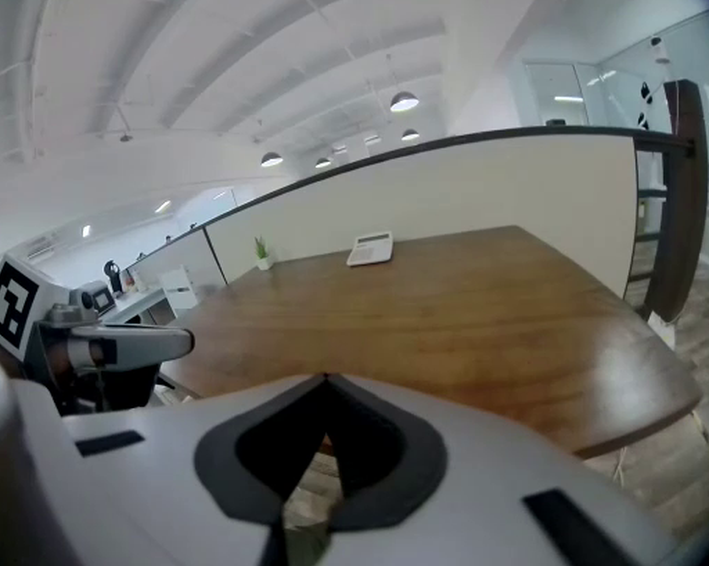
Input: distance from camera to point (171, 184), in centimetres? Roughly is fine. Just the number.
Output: 313
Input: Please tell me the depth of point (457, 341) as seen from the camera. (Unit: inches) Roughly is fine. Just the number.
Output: 9
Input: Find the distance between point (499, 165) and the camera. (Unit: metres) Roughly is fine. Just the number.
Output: 0.48
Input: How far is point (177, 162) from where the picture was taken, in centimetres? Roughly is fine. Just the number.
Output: 308
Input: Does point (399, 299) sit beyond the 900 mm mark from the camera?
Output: no
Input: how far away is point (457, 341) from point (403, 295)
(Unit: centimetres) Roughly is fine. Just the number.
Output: 14
